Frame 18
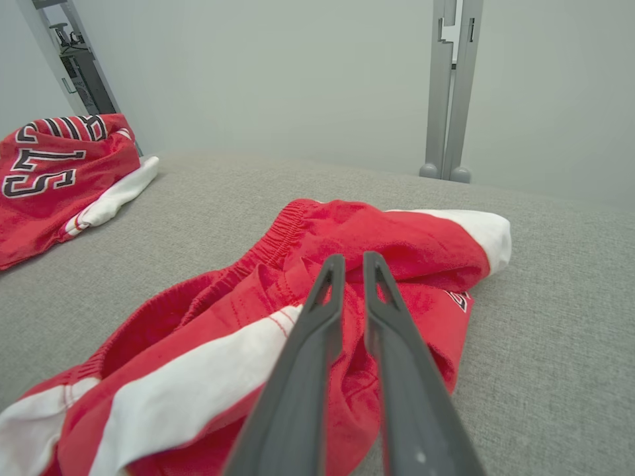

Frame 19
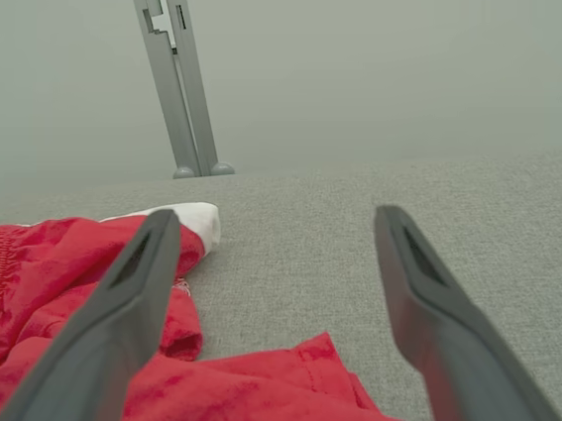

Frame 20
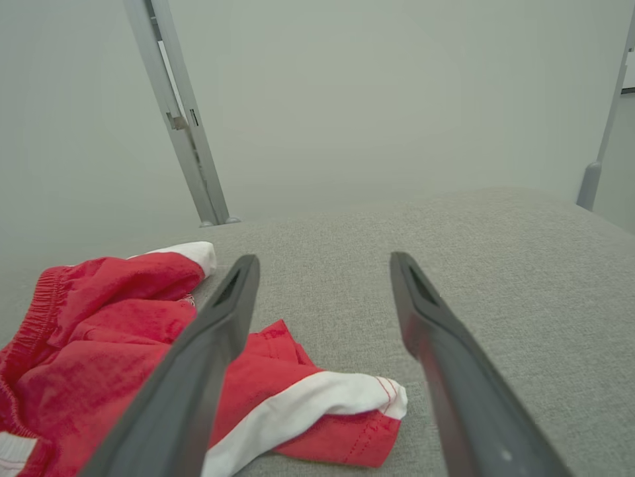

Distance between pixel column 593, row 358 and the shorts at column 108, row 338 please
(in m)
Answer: 0.335
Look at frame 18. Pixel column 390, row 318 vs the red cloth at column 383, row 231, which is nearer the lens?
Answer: pixel column 390, row 318
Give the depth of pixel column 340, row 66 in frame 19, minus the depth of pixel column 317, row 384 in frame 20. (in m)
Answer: 0.547
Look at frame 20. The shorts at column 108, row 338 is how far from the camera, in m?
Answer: 0.229
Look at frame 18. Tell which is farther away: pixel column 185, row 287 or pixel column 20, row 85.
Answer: pixel column 20, row 85
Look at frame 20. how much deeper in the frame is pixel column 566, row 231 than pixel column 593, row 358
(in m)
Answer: 0.135
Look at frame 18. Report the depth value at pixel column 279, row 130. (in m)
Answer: 0.812
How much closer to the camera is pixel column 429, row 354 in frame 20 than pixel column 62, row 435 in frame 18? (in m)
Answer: 0.060
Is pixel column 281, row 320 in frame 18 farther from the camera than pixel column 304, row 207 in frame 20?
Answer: nope
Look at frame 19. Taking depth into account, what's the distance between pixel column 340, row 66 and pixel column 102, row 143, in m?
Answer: 0.412
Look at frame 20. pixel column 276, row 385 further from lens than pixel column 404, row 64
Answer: nope
